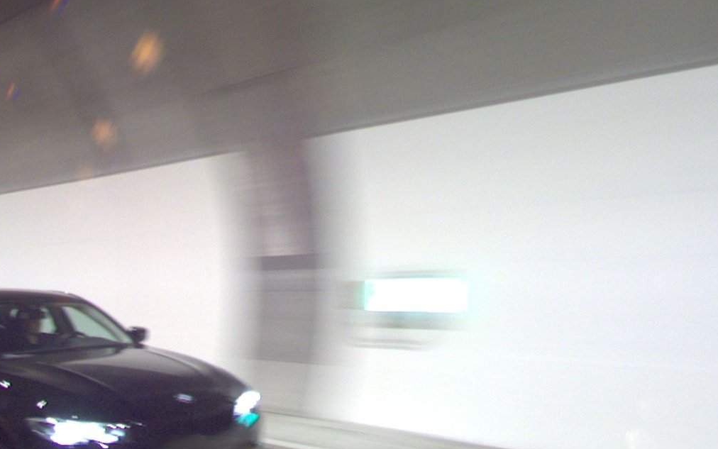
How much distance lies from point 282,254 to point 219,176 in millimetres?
1288

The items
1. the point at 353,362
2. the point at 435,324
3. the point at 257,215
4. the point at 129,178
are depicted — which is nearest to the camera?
the point at 435,324

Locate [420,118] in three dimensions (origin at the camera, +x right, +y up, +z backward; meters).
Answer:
(0.57, 0.98, -6.96)

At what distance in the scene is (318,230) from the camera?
7.94 meters

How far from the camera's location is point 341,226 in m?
7.70

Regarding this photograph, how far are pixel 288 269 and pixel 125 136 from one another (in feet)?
10.2

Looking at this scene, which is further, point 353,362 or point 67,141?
point 67,141

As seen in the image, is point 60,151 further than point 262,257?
Yes

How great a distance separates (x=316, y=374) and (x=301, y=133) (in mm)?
2575

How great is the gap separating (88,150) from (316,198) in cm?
403

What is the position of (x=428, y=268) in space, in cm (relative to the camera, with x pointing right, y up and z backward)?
(67, -42, -706)

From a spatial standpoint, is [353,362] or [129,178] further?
[129,178]

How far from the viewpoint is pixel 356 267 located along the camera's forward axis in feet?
25.0

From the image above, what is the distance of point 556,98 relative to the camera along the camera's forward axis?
6257 millimetres

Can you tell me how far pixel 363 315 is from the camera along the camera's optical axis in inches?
296

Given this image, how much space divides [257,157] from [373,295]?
2157 millimetres

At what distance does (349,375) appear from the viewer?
7.39m

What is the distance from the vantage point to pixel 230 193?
860cm

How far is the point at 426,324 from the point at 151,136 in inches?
175

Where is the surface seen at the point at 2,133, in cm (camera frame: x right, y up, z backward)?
(-566, 142, -1084)

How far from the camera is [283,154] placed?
8034 millimetres

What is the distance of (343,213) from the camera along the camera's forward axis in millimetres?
7667

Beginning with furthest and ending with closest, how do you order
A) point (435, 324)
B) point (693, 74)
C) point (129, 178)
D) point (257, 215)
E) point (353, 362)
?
point (129, 178)
point (257, 215)
point (353, 362)
point (435, 324)
point (693, 74)
